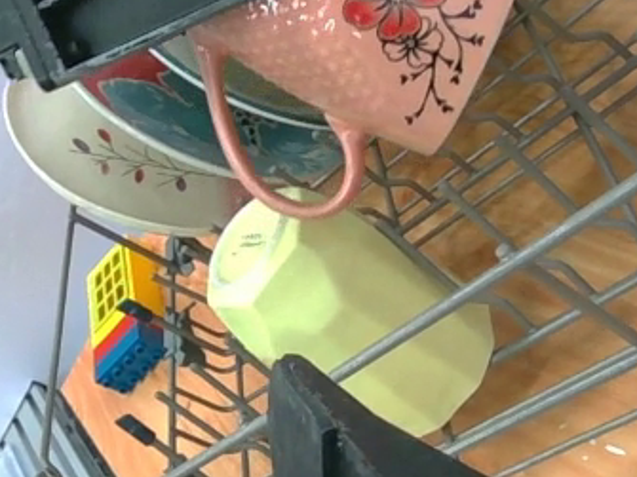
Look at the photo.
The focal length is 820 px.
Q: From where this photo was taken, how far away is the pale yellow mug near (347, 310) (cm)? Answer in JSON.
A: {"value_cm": 33.6}
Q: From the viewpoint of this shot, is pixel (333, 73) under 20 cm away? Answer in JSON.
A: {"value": false}
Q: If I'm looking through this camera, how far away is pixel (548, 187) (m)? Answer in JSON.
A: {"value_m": 0.445}
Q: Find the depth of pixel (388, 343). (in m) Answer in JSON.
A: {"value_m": 0.258}
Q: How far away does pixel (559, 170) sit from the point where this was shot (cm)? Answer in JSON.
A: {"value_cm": 46.1}
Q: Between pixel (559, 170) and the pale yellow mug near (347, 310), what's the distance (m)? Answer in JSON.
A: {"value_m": 0.180}
